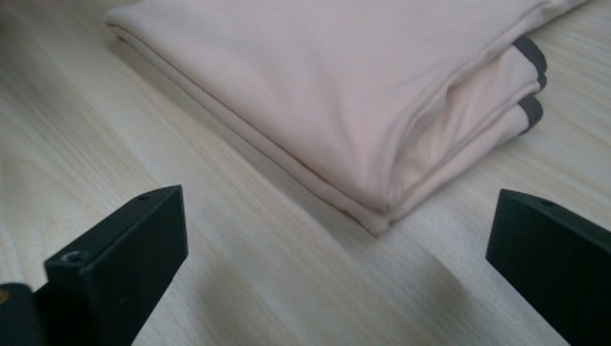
The distance from the camera to the spot at [254, 329] is 10 cm.
The distance from the camera to the spot at [411, 153] is 10 cm.
The distance from the camera to the spot at [561, 153] is 13 cm.
The distance from the camera to the spot at [564, 127] is 14 cm.
